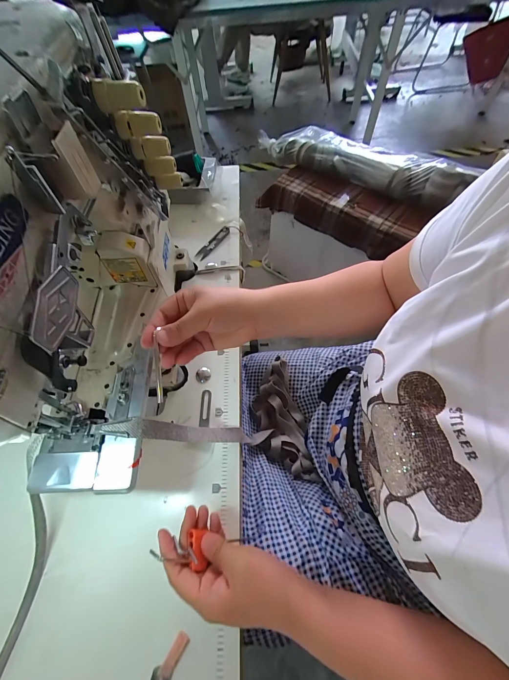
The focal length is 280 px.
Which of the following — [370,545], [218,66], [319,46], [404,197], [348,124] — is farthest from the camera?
[348,124]

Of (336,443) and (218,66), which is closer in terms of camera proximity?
(336,443)

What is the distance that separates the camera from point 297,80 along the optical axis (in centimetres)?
210.1

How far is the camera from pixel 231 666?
0.287 m

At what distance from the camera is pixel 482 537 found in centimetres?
18.0

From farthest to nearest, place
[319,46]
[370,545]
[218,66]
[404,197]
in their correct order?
1. [319,46]
2. [218,66]
3. [404,197]
4. [370,545]

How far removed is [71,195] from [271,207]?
3.603 ft

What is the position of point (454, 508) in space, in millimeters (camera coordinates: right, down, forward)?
(143, 120, 201)

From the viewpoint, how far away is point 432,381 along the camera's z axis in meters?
0.232

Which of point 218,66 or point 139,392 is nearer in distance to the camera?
point 139,392

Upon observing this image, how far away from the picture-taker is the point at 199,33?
4.387 feet

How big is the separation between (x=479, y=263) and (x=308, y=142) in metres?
1.171

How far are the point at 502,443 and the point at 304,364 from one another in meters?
0.450

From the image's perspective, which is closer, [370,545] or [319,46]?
[370,545]

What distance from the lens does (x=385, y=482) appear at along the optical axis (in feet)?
0.830

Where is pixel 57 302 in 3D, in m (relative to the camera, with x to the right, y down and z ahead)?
(-0.129, -0.025, 0.184)

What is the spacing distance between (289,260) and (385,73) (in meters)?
1.505

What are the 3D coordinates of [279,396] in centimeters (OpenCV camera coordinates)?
(5.4, 12.4, 60.8)

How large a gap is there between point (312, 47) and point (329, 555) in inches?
110.99

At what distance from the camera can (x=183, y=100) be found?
1.851 m

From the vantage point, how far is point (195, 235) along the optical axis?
595mm

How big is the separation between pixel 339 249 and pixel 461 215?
94.0 centimetres

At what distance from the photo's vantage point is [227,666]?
0.942 ft
